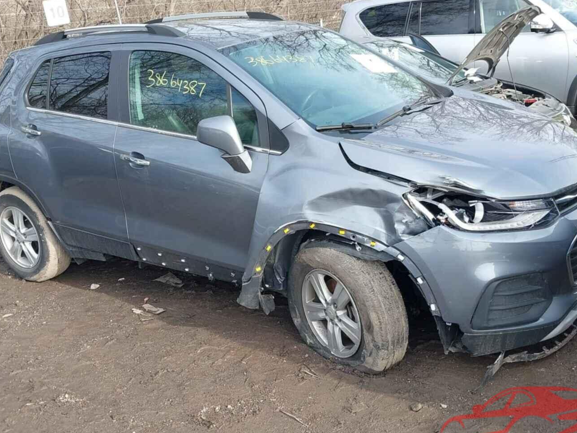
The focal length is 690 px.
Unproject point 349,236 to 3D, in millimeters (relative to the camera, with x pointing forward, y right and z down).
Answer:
(3526, 307, 102)

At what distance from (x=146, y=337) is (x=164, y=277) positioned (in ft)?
3.34

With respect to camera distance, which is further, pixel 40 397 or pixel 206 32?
pixel 206 32

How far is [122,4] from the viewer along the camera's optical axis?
522 inches

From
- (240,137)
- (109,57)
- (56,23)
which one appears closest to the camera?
(240,137)

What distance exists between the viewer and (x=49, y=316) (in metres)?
4.92

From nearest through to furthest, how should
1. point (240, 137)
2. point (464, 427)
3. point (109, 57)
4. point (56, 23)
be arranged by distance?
point (464, 427)
point (240, 137)
point (109, 57)
point (56, 23)

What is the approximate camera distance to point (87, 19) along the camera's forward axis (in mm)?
12921

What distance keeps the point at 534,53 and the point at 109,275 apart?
6.12 m

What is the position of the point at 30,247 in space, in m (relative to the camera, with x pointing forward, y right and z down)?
(5.43, -2.05, 0.25)

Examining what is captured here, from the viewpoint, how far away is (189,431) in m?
3.44

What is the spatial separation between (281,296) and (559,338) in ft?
5.95

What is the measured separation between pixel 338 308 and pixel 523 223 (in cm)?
104

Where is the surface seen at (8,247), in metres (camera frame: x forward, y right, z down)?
(5.57, -2.29, 0.25)

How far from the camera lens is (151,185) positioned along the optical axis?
4.33m

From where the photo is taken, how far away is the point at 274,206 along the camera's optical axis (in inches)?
149

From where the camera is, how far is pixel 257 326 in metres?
4.48

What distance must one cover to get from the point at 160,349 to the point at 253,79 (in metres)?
1.75

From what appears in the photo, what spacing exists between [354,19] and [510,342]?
24.5ft

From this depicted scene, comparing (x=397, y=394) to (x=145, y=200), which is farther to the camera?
(x=145, y=200)

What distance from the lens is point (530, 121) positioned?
4.21 m

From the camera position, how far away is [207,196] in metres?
4.08

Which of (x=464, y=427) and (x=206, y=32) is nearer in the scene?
(x=464, y=427)
